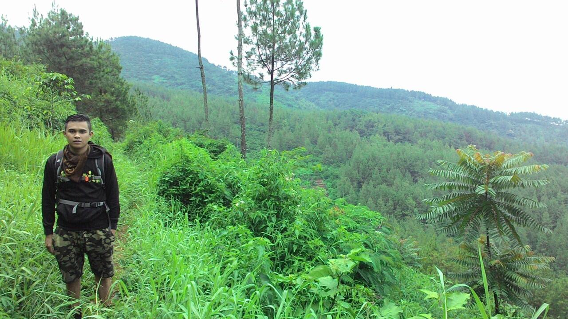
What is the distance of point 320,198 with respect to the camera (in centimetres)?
426

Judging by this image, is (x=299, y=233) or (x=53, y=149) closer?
(x=299, y=233)

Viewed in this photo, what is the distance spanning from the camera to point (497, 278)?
912 cm

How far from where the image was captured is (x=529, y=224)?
8.47 metres

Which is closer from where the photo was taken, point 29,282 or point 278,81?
point 29,282

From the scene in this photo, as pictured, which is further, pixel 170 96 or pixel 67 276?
pixel 170 96

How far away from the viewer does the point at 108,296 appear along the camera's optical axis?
7.37ft

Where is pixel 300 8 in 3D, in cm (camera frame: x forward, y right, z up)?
(1406, 78, 732)

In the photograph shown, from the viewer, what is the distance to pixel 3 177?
351cm

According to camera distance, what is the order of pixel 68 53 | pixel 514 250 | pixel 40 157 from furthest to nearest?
pixel 68 53 > pixel 514 250 > pixel 40 157

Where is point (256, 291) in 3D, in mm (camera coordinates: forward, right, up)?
(2439, -229, -1105)

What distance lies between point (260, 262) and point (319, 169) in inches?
78.5

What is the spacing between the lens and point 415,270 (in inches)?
475

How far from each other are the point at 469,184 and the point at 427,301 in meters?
4.45

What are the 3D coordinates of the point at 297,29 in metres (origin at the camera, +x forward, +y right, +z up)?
(14.33, 0.67, 6.41)

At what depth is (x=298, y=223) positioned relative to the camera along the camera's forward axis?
3.30 meters

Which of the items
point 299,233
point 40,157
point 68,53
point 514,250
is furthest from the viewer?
point 68,53

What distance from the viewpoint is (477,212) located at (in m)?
8.95

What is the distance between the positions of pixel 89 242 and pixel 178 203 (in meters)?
2.41

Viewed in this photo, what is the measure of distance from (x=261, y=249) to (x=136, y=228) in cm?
170

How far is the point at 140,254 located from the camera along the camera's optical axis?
289 centimetres

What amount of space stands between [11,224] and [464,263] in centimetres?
1242

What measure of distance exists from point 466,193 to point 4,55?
72.7 ft
